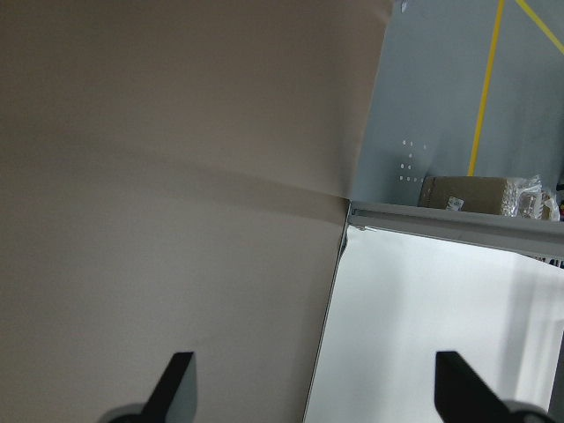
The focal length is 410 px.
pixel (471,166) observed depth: 101.1 in
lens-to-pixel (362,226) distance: 22.3 in
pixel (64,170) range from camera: 14.0 in
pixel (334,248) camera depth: 22.1 in
